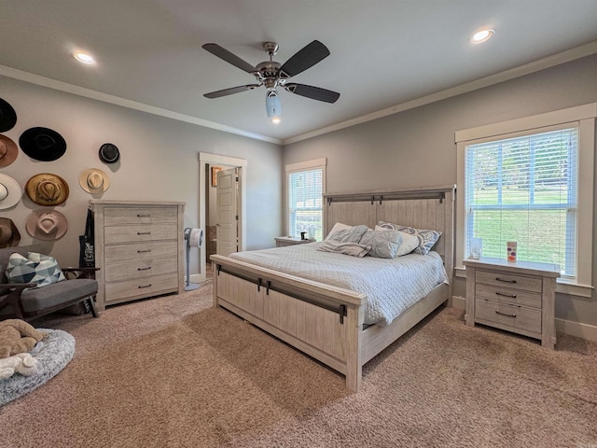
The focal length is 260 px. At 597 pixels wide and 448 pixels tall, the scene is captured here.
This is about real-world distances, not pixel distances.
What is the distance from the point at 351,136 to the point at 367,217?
57.5 inches

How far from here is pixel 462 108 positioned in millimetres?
3141

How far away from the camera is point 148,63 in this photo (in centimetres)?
265

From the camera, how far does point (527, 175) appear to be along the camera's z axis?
108 inches

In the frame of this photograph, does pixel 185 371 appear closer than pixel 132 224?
Yes

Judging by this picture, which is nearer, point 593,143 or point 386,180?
point 593,143

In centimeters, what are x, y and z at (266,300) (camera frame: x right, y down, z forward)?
(-30, 71, 239)

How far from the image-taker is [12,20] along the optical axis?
6.75 ft

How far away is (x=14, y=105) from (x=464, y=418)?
494cm

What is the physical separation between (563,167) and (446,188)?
1.02 metres

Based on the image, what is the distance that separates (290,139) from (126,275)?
3.78 meters

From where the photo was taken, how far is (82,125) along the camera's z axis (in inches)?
129

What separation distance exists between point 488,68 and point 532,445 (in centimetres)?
323

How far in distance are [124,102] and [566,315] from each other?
18.8ft

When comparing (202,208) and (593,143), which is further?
(202,208)

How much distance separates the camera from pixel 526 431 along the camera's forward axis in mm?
1378

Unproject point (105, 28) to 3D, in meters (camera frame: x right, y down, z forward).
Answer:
(-1.61, -1.63, 2.15)

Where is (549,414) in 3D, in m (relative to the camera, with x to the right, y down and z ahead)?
(1.45, 1.10, 1.49)

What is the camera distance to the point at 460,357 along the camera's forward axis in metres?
2.08

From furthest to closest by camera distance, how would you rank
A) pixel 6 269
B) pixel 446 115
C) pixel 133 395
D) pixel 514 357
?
pixel 446 115
pixel 6 269
pixel 514 357
pixel 133 395

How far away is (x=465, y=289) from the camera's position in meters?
3.15

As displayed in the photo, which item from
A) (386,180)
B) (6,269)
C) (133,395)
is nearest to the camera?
(133,395)

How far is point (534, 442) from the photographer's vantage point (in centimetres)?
131
